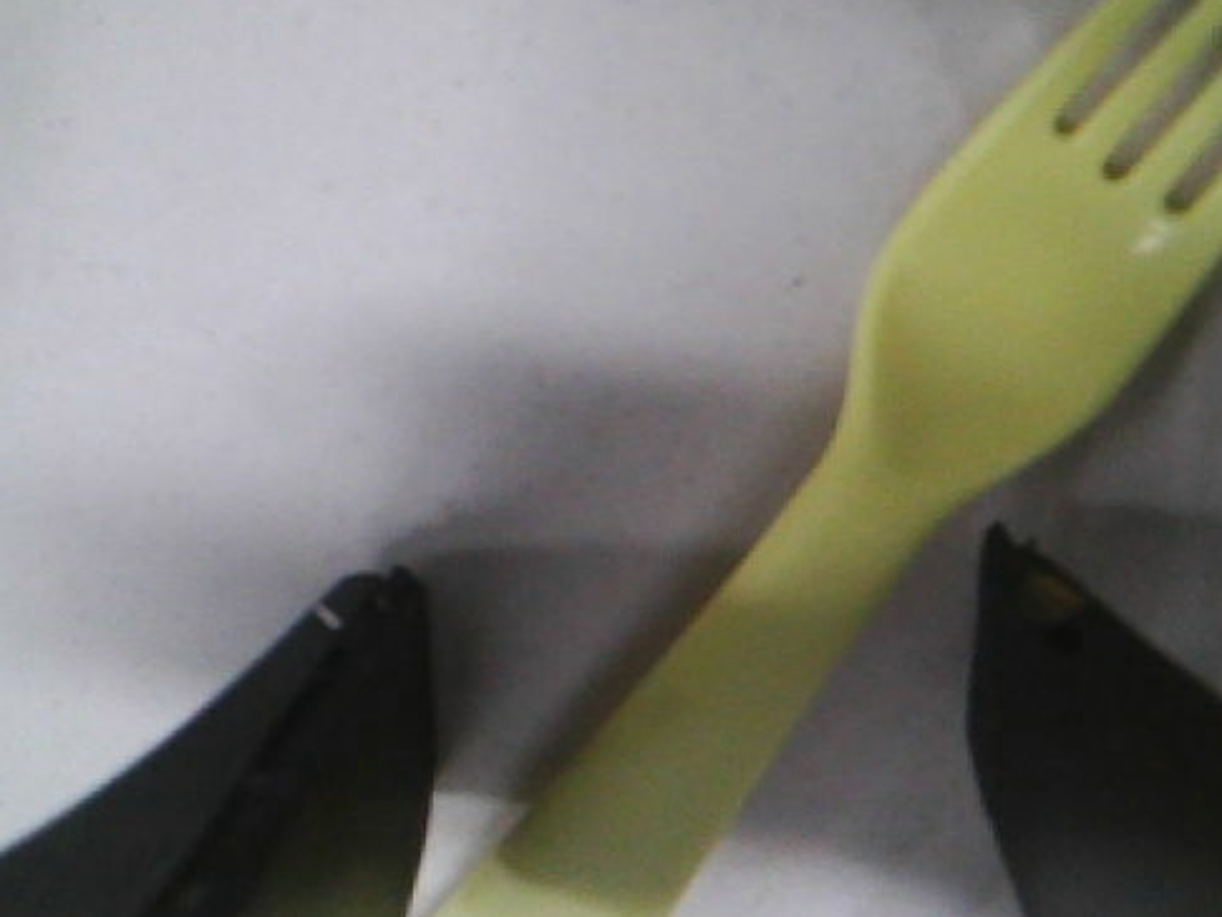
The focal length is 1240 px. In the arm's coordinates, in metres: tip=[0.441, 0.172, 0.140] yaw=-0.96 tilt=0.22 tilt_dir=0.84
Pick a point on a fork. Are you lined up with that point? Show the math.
Fork: at (1041, 265)
Where the gripper would land: (705, 640)
Gap right in the image ≈ 0.032 m
Gap up in the image ≈ 0.036 m
Image right, in the arm's axes = (cos(yaw), sin(yaw)) = (cos(-0.96), sin(-0.96)) = (0.574, -0.819)
Image up, in the arm's axes = (-sin(yaw), cos(yaw)) = (0.819, 0.574)
Move = gap right * image right + gap up * image up = 0.032 * (0.574, -0.819) + 0.036 * (0.819, 0.574) = (0.048, -0.006) m
Goal = tip + move = (0.441, 0.172) + (0.048, -0.006) = (0.489, 0.166) m
Distance to move = sqrt(0.048^2 + (-0.006)^2) = 0.048 m
Lined up (within 0.02 m)? 0.048 >= 0.02, so no
